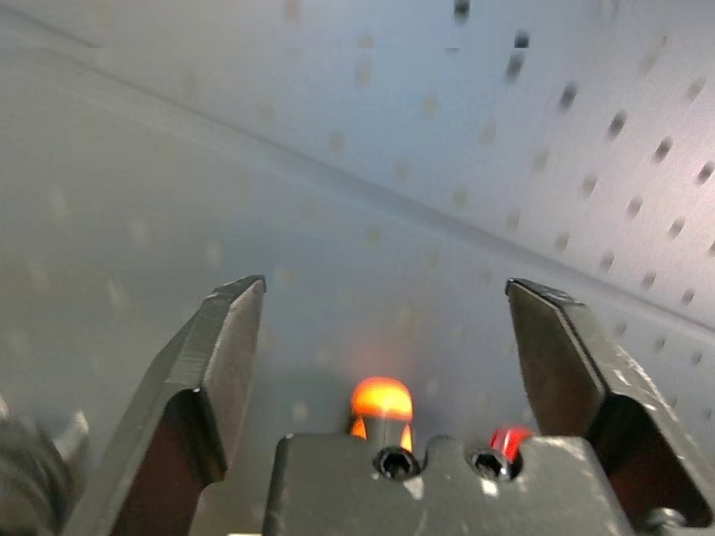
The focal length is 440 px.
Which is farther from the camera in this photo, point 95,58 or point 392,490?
point 95,58

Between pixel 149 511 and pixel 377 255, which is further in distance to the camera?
pixel 377 255

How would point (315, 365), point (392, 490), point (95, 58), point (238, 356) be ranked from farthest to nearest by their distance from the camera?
point (315, 365), point (95, 58), point (238, 356), point (392, 490)

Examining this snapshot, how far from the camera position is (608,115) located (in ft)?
0.550

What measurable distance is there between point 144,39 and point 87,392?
11.6 cm

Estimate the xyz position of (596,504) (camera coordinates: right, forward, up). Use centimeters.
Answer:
(3.2, 5.6, -3.1)

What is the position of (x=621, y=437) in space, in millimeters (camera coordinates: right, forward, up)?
(47, 76, -30)

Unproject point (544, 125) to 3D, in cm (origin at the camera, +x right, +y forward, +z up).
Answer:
(7.0, 16.2, 5.2)

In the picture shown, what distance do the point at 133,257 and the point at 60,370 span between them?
4.6 centimetres

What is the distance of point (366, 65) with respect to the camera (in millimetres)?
143

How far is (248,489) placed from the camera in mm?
172

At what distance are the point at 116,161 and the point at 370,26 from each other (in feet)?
0.296

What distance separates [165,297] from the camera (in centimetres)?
14.7

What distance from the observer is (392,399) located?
16.2cm

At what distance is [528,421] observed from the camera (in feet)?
0.635

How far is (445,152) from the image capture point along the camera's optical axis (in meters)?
0.156

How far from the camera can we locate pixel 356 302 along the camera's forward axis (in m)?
0.162

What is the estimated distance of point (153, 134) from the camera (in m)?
0.135

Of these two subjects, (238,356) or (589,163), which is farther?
(589,163)

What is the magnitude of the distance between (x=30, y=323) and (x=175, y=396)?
0.097 m

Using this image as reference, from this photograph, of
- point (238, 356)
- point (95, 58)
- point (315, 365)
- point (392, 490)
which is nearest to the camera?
point (392, 490)

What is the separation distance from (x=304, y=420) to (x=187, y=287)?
68mm

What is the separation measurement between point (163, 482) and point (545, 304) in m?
0.087
